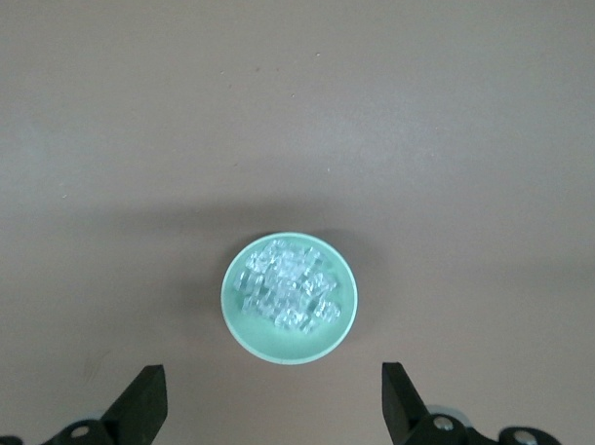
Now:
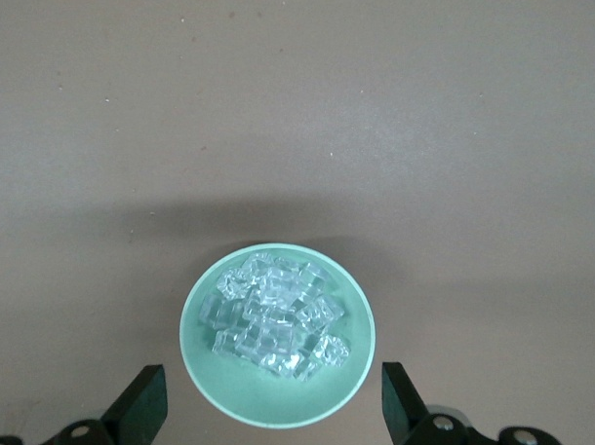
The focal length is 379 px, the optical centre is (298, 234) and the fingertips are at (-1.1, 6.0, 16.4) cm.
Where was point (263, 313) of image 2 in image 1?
[278, 283]
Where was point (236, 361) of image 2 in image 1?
[259, 318]
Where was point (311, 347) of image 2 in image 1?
[312, 308]
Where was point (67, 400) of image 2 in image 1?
[131, 350]
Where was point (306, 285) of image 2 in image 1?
[310, 264]
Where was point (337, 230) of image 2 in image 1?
[332, 224]
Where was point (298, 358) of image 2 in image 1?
[303, 316]
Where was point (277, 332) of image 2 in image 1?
[288, 296]
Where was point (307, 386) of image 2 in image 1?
[309, 336]
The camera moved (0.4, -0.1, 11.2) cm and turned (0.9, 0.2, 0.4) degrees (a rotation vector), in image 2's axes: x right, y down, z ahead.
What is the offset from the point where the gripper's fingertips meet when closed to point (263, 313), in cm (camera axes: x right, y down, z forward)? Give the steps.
Match in image 1: (278, 283)
Lens distortion: small
Corrected for the turn = (278, 283) rotated by (-0.9, -0.2, -0.4) degrees = (277, 289)
Disparity in y = 289 - 313 = -24 px
Pixels from centre = 289 - 234 = 55 px
Depth = (focal length * move down - pixels from centre * move ahead) / disparity = (379 * (-0.1) - 55 * 11.2) / (-24) = (-37.9 - 616) / (-24) = -653.9 / (-24) = 27.2 cm
Right of the camera = (x - centre x) * depth / focal length = (263 - 298) * 27.2 / 379 = -2.5 cm
Down from the camera = (y - centre y) * depth / focal length = (313 - 234) * 27.2 / 379 = 5.7 cm
From the fingertips = (right, down, depth) - fingertips = (-2.5, 5.7, 27.2) - (-1.1, 6.0, 16.4) = (-1.4, -0.3, 10.8) cm
Is that point where the fingertips would close? no
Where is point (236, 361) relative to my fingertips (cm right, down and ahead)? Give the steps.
Match in image 1: (259, 318)
Lens distortion: small
Corrected for the turn = (259, 318) rotated by (-0.9, -0.2, -0.4) degrees = (258, 325)
Disparity in y = 325 - 361 = -36 px
Pixels from centre = 325 - 234 = 91 px
Depth = (focal length * move down - pixels from centre * move ahead) / disparity = (379 * (-0.1) - 91 * 11.2) / (-36) = (-37.9 - 1019.2) / (-36) = -1057.1 / (-36) = 29.4 cm
Right of the camera: about -4.9 cm
Down from the camera: about 10.0 cm
From the fingertips = (right, down, depth) - fingertips = (-4.9, 10.0, 29.4) - (-1.1, 6.0, 16.4) = (-3.8, 4.0, 13.0) cm
Is that point where the fingertips would close? no
